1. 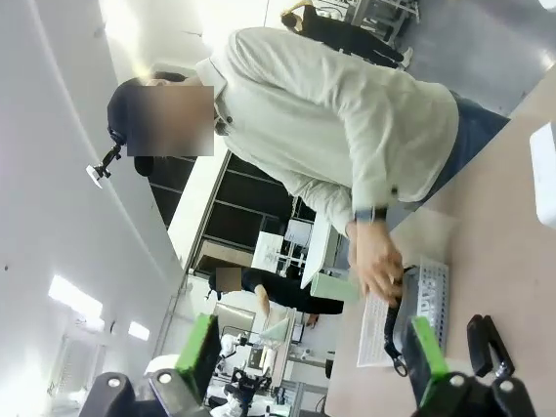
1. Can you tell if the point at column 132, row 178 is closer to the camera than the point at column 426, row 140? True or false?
false
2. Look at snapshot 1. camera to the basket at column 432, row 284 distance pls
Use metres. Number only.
0.63
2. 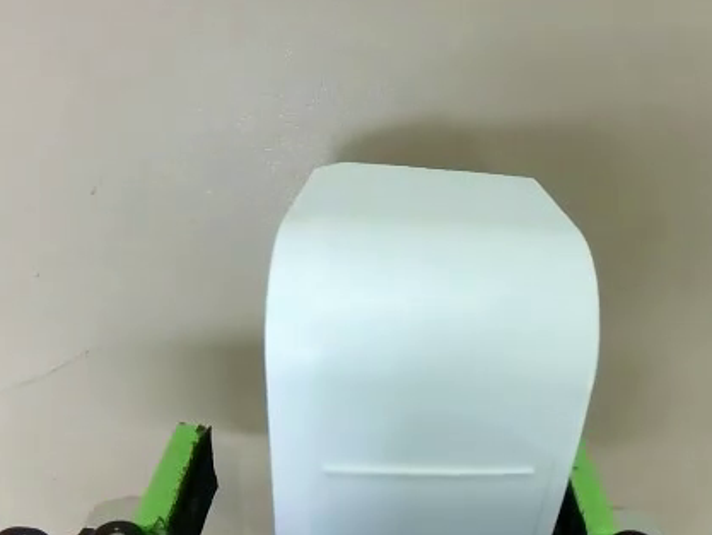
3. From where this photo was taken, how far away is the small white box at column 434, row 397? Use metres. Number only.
0.08
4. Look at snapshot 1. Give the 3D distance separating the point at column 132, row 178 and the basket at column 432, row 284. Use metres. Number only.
3.05
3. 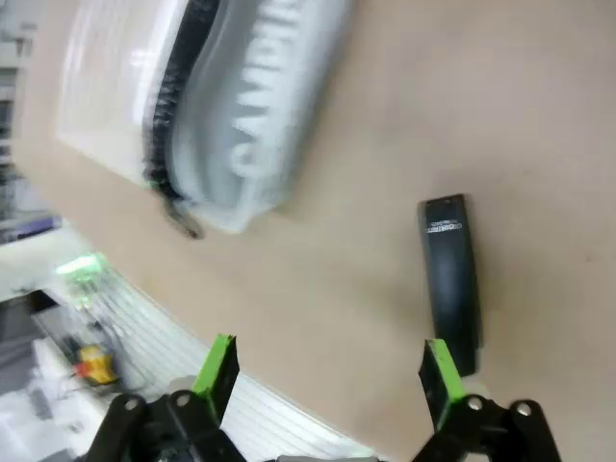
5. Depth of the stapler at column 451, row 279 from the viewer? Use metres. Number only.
0.20
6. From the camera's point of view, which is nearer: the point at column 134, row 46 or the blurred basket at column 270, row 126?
blurred basket at column 270, row 126
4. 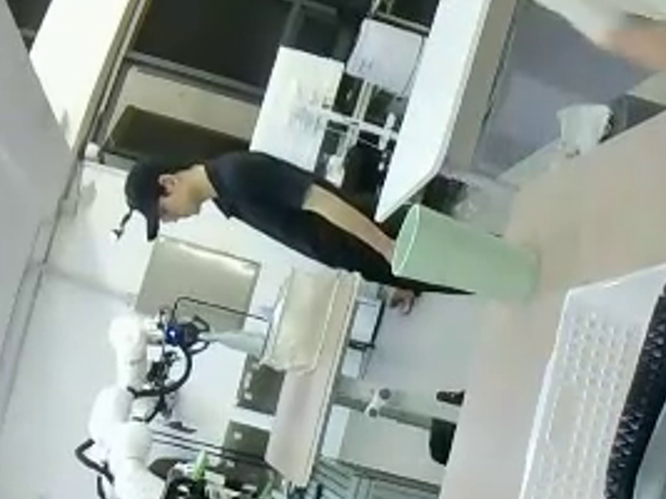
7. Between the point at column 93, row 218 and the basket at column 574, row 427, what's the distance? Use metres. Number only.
4.90
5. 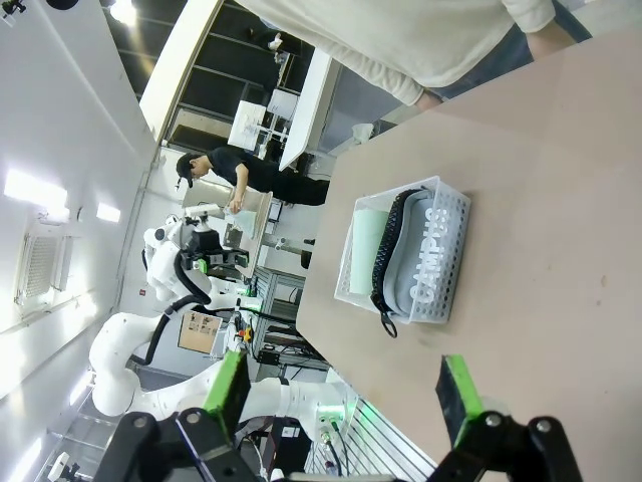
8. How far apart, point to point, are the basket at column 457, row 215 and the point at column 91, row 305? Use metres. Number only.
4.41
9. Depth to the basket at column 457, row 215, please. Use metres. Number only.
0.51
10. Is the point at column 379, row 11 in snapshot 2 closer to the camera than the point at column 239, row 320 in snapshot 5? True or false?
true
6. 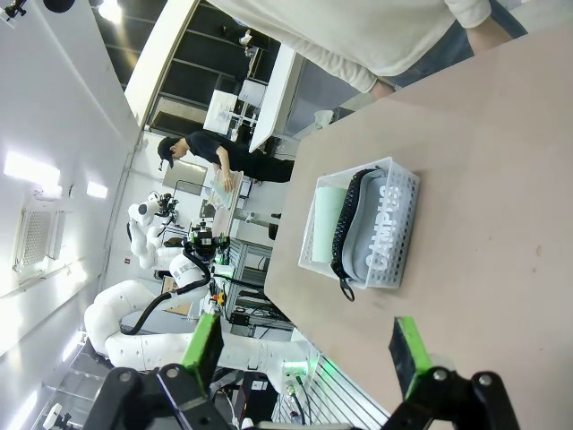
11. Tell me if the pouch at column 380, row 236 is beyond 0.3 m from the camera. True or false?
true
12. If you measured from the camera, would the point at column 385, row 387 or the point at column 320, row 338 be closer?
point at column 385, row 387
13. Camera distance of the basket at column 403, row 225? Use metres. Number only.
0.50
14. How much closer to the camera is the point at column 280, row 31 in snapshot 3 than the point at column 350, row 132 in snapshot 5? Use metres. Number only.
2.11
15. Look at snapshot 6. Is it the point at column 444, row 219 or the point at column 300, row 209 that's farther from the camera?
point at column 300, row 209
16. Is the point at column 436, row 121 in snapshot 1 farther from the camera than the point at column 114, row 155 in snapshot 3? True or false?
true
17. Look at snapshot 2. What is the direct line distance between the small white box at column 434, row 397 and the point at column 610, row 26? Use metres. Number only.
0.10
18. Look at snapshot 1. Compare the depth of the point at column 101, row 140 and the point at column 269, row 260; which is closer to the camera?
point at column 101, row 140
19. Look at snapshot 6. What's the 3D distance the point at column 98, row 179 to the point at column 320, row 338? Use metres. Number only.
4.04
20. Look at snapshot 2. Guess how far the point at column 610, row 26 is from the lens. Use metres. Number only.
0.13
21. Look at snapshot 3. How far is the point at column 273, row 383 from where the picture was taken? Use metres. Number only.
0.34
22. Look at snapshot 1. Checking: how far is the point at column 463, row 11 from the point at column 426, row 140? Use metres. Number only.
2.69
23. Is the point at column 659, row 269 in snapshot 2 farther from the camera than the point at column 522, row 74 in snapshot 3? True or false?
false
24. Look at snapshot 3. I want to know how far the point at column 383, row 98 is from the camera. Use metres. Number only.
0.24
